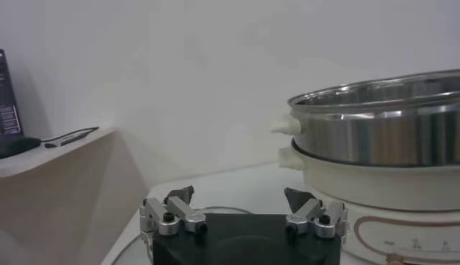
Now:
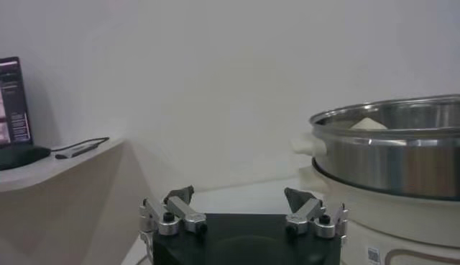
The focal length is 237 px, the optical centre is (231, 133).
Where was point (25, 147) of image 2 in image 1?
[15, 139]
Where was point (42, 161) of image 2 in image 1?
[32, 151]
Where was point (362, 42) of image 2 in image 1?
[347, 25]
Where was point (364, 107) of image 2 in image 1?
[341, 89]
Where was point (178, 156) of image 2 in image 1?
[169, 144]
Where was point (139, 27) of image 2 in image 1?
[125, 16]
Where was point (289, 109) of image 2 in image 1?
[276, 94]
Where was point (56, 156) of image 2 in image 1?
[45, 145]
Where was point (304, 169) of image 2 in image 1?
[283, 149]
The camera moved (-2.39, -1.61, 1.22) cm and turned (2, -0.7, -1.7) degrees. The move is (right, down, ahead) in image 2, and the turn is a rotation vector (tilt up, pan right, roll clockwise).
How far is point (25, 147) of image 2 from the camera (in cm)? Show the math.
Match in image 1: (15, 139)
Lens distortion: small
With the camera's turn undone = (15, 139) rotated by (-2, 0.7, 1.7) degrees = (20, 141)
Shift in y = 141 - 147 = -6 px, too small to triangulate
Depth ≈ 50.2 cm
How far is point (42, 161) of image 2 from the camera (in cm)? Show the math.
Match in image 1: (32, 151)
Lens distortion: small
With the camera's turn undone = (32, 151) rotated by (-2, 0.7, 1.7) degrees = (36, 153)
Shift in y = 153 - 161 = -8 px, too small to triangulate
Depth ≈ 48.6 cm
